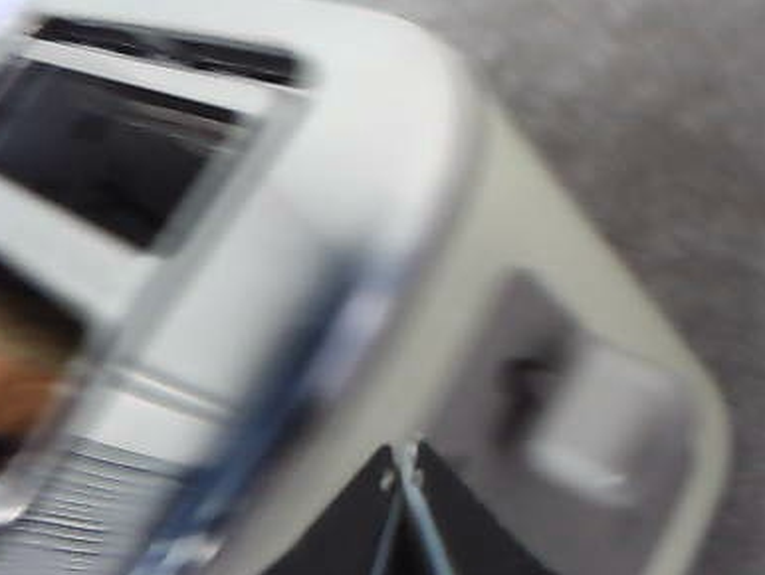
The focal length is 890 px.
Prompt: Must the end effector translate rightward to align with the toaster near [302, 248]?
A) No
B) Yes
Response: A

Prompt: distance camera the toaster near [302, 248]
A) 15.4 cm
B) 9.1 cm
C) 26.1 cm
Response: A

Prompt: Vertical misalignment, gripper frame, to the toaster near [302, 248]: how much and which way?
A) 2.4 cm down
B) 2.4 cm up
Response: B

